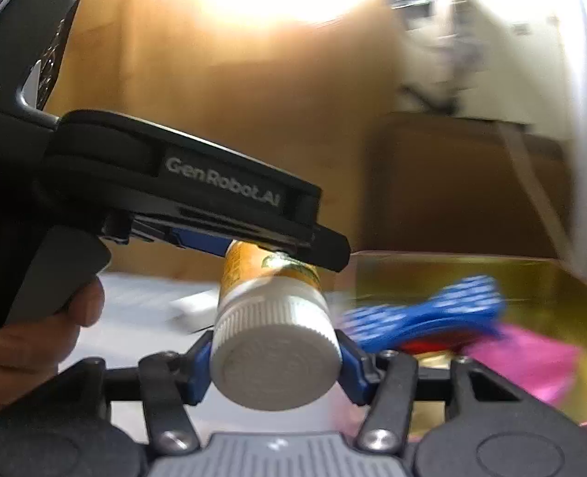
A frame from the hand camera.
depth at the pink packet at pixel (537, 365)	20 cm.
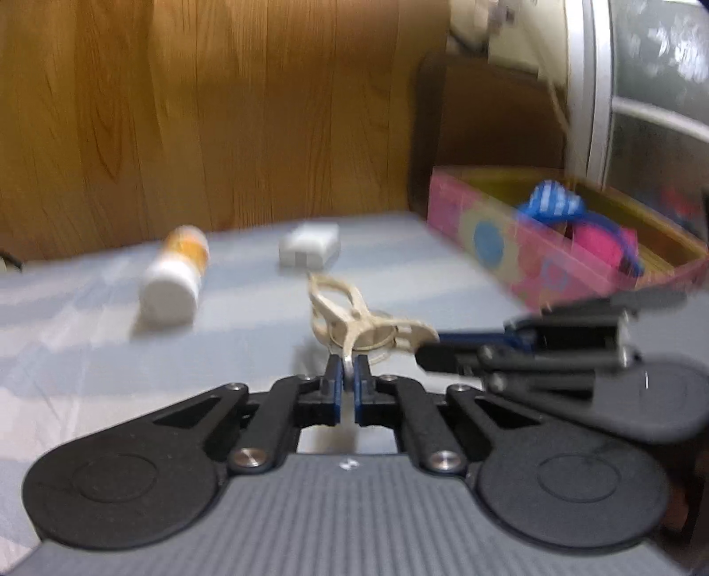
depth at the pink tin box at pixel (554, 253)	21 cm.
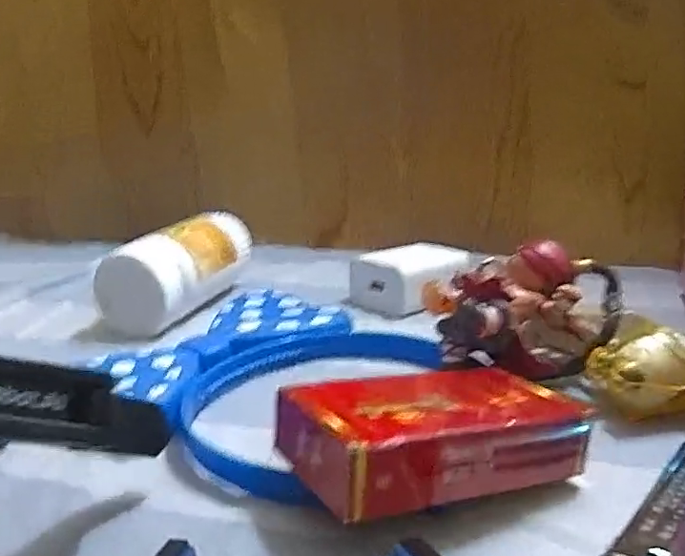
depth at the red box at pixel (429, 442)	17 cm.
